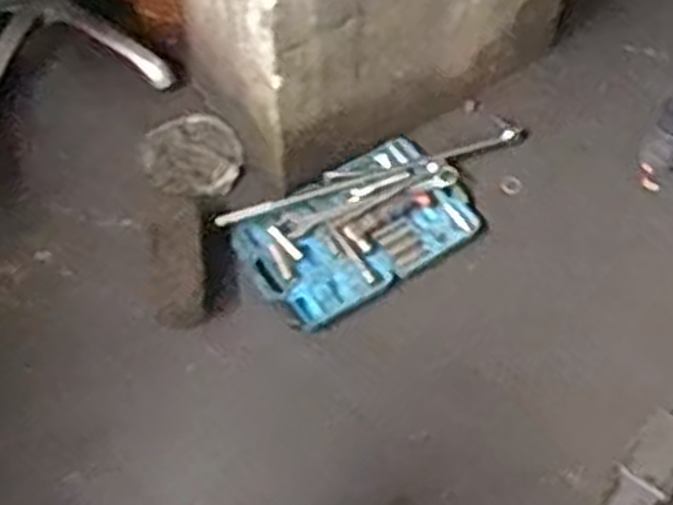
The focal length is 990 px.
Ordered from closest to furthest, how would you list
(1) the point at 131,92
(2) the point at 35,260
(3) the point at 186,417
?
1. (3) the point at 186,417
2. (2) the point at 35,260
3. (1) the point at 131,92

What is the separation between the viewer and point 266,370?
1729 mm

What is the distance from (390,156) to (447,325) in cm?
39.5

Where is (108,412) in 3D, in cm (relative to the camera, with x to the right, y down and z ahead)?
(-38.9, 27.2, 172.7)

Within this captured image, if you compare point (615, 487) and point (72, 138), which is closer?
point (615, 487)

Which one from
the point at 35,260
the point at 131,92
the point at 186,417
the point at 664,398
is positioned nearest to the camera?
the point at 664,398

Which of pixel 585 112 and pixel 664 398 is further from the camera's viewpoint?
pixel 585 112

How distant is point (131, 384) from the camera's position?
1753 mm

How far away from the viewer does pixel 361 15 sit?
162.1 centimetres

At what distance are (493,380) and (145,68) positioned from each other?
39.95 inches

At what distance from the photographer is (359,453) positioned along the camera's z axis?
1.639 metres

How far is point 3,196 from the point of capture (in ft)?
6.728

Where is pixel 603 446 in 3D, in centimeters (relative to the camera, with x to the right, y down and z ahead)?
(42.0, 30.6, 153.2)

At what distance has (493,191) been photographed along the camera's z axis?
1.924 metres

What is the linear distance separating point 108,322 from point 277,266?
1.050ft

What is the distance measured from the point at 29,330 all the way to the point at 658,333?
1.099 meters

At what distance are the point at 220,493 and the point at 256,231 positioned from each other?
0.461 meters

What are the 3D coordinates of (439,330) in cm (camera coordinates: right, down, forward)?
(17.9, 13.6, 169.8)

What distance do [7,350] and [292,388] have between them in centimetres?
50.9

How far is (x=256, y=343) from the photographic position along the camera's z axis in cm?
175.9

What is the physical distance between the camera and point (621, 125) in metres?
1.989

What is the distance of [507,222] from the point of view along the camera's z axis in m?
1.820

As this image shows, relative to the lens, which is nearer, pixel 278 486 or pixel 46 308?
pixel 278 486
